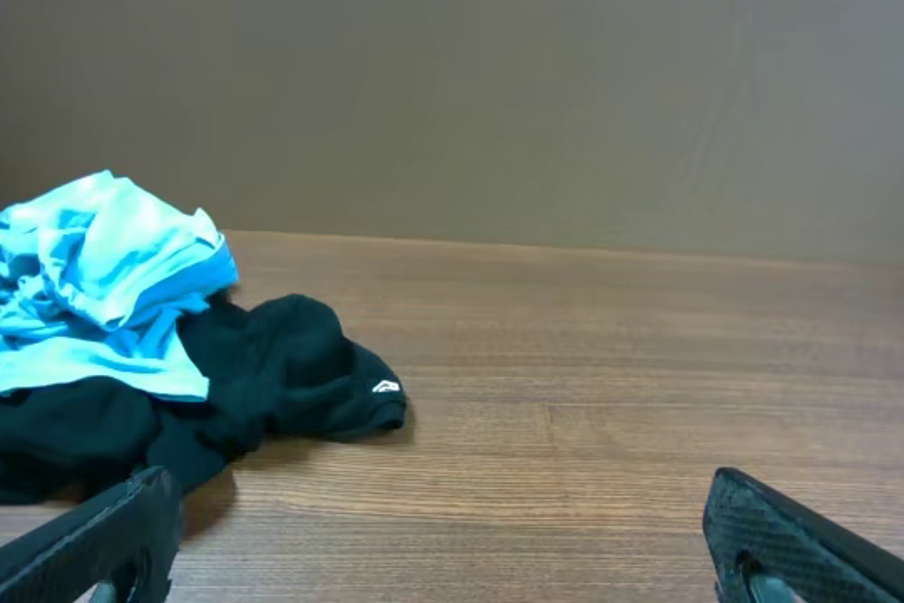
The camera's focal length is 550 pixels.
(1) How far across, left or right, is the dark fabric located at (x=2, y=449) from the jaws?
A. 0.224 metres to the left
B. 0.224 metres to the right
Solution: A
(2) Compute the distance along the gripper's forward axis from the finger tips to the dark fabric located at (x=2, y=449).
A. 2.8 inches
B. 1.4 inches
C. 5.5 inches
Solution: C
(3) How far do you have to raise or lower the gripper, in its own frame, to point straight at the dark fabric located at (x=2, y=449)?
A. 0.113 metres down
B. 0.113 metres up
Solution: A
